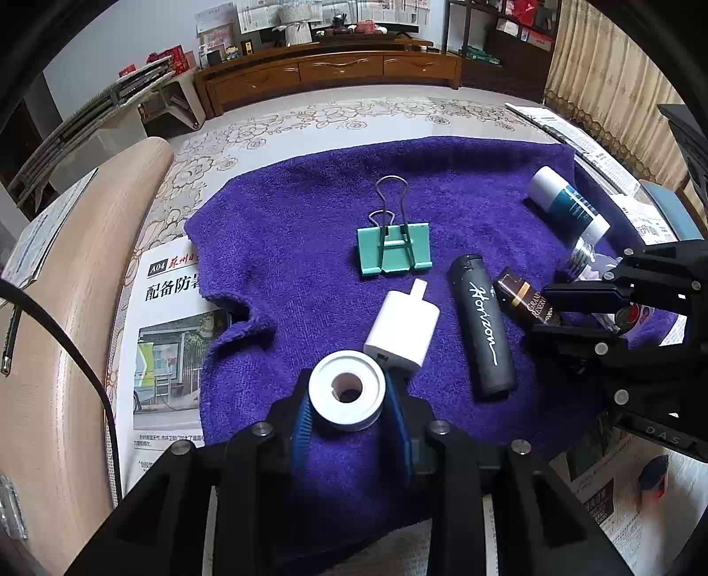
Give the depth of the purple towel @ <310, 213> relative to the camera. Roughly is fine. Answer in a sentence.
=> That's 17 centimeters.
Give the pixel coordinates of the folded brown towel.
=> I can't find the folded brown towel in this picture.
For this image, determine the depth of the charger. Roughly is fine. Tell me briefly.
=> 11 centimeters, roughly.
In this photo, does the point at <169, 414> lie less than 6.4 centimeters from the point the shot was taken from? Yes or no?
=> No.
